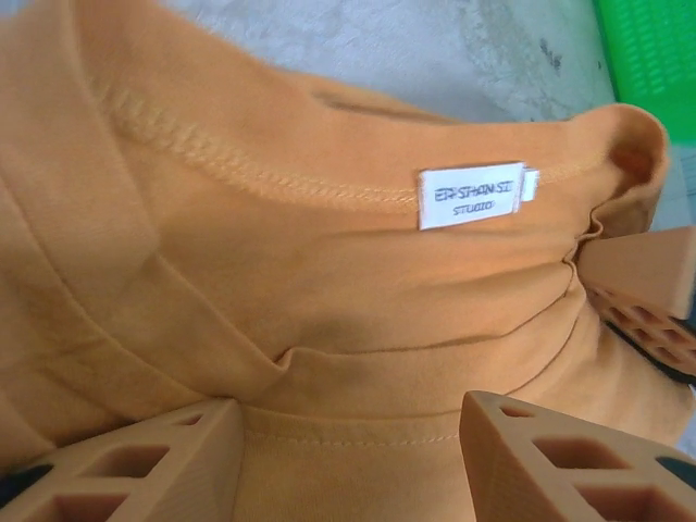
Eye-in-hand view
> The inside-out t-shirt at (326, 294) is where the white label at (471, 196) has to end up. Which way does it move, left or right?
Left
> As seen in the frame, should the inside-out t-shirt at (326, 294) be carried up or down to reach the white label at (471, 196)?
Up
